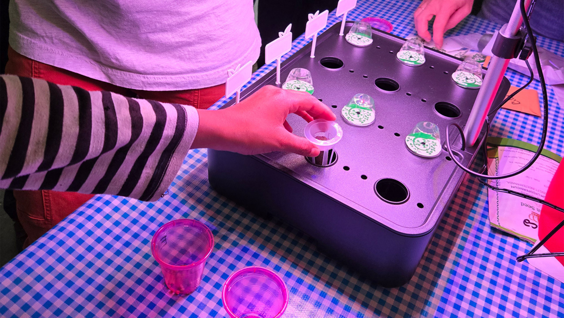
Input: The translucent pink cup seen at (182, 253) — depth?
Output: It's roughly 56.6 centimetres from the lens.
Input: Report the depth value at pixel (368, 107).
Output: Around 64.7 centimetres.
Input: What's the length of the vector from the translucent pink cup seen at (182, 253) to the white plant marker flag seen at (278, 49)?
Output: ~27.1 centimetres
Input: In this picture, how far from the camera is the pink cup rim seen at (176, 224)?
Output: Depth: 56.7 centimetres.
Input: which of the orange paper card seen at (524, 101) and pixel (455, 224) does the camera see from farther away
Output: The orange paper card seen at (524, 101), it's more distant.
